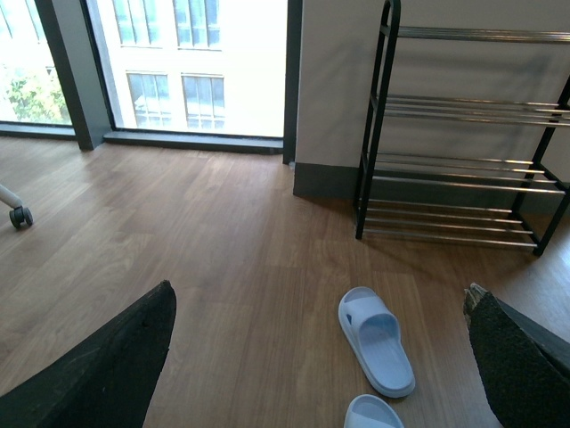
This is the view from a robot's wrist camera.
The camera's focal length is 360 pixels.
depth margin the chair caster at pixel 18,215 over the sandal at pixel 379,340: 14 in.
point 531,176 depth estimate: 44 in.
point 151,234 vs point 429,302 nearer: Point 429,302.
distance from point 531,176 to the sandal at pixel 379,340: 33 in.
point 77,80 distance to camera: 60 in.
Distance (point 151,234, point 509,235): 40 in.
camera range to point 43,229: 41 in.
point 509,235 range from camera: 39 in.
